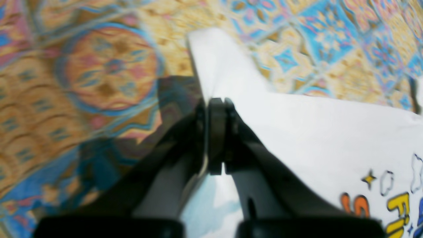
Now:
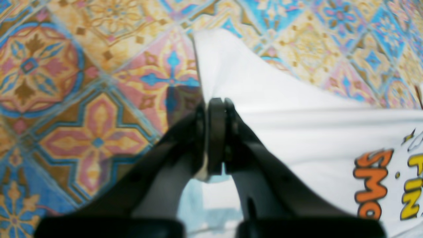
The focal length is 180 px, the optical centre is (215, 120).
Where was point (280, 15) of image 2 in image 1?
[333, 49]
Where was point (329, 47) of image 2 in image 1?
[373, 85]
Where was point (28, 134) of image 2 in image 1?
[103, 131]
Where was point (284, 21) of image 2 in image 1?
[336, 55]
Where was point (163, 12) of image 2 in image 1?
[234, 33]
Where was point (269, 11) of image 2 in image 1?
[325, 44]
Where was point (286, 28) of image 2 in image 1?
[337, 61]
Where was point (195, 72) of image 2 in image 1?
hidden
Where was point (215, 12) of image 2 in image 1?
[278, 39]
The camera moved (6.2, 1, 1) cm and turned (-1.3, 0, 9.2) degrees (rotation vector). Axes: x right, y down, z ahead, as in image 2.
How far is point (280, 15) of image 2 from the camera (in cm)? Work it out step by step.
Same point in image 1: (333, 49)
Lens distortion: small
Corrected for the turn = (333, 49) rotated by (1.3, 0, -9.2) degrees = (321, 26)
Shift in x = 321 - 280 = 41 px
Pixels from centre = 321 - 215 = 106 px
Depth = (focal length * move right - pixels from centre * move ahead) / shift = (180 * 6.2 - 106 * 1) / 41 = (1116 - 106) / 41 = 1010 / 41 = 24.6 cm
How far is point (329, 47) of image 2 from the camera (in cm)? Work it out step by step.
Same point in image 1: (373, 85)
Lens distortion: small
Corrected for the turn = (373, 85) rotated by (1.3, 0, -9.2) degrees = (366, 56)
Shift in x = 366 - 329 = 37 px
Pixels from centre = 366 - 215 = 151 px
Depth = (focal length * move right - pixels from centre * move ahead) / shift = (180 * 6.2 - 151 * 1) / 37 = (1116 - 151) / 37 = 965 / 37 = 26.1 cm
